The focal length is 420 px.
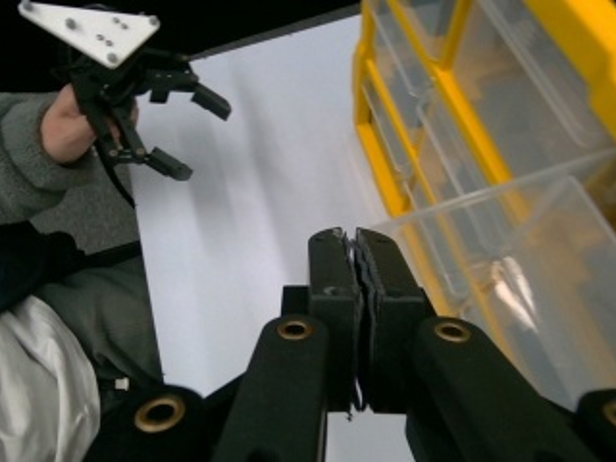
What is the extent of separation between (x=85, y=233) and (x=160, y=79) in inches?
39.61

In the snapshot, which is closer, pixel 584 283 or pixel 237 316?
pixel 584 283

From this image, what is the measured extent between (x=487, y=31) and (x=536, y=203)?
108mm

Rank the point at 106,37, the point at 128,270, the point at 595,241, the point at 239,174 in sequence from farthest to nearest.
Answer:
the point at 128,270, the point at 239,174, the point at 106,37, the point at 595,241

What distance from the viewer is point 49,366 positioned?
467 millimetres

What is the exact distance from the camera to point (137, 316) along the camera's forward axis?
51.3 centimetres

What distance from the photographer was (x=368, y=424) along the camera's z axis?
1.228 ft

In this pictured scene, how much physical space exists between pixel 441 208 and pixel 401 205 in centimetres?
30.3

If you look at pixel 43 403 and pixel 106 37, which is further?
pixel 43 403

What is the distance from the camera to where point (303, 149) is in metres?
0.511

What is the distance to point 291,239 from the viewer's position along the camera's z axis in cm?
46.1

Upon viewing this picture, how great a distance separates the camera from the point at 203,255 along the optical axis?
461mm

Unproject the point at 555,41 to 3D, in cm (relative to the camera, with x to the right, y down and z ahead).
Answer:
(9.6, -7.4, 16.2)

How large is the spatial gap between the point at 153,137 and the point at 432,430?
1.777 feet

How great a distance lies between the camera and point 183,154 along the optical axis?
0.521 metres

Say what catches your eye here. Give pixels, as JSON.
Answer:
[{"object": "open clear drawer", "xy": [522, 268]}]

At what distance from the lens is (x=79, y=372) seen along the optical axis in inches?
18.65

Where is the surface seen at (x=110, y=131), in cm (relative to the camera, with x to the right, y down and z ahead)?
(-17.3, -8.7, 36.4)
